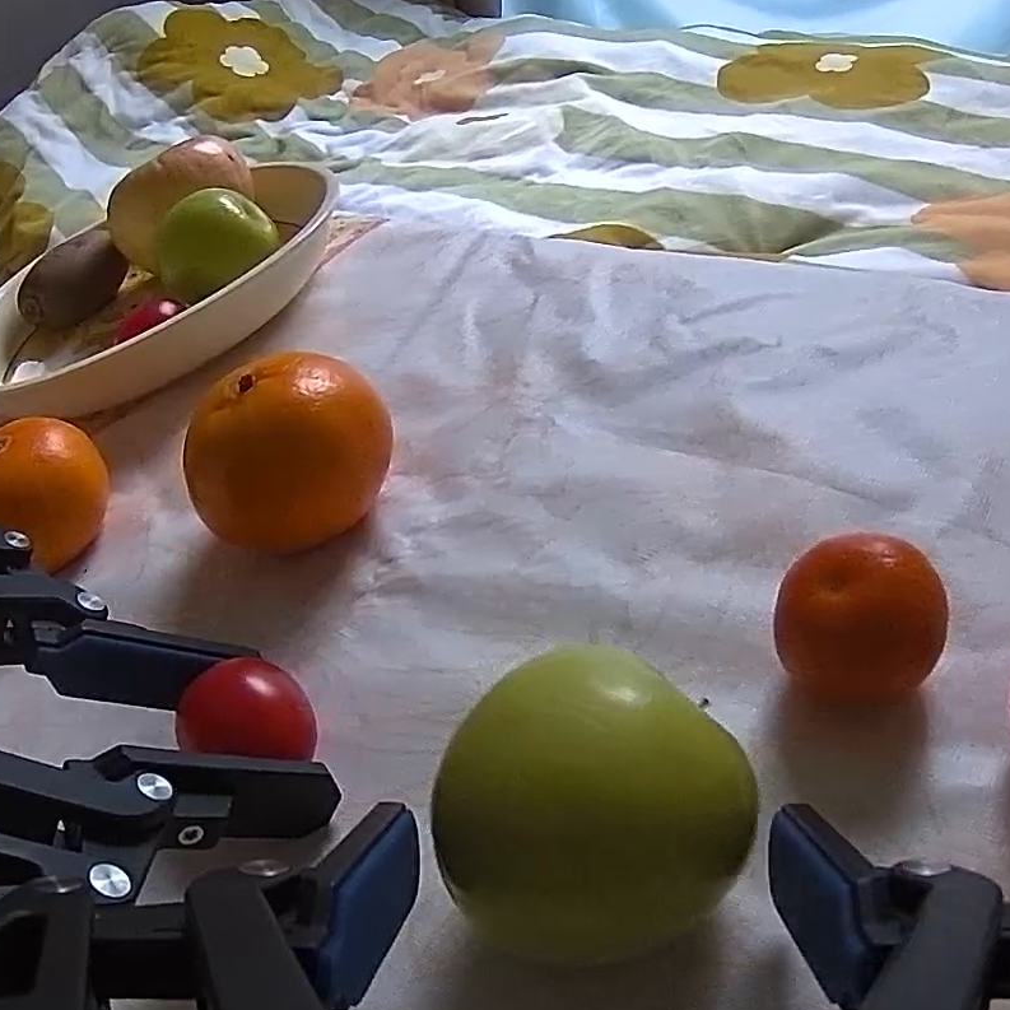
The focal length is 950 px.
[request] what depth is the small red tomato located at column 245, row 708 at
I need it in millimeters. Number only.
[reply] 190
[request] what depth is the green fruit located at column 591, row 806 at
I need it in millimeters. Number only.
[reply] 121
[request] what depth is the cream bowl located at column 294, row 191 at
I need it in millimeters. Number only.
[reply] 416
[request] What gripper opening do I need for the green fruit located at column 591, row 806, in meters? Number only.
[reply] 0.044
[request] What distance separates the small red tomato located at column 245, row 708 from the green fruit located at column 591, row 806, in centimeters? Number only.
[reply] 10.0
